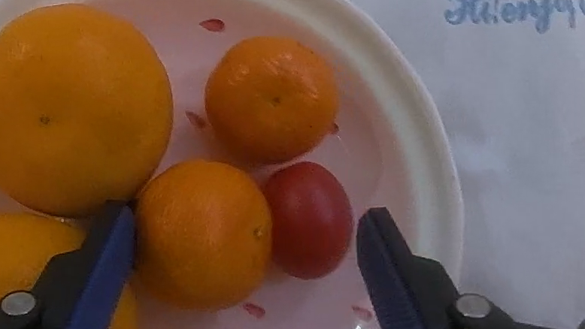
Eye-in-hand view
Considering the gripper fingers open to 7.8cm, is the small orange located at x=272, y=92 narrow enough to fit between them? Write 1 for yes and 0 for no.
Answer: 1
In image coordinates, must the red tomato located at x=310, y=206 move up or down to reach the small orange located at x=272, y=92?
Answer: up
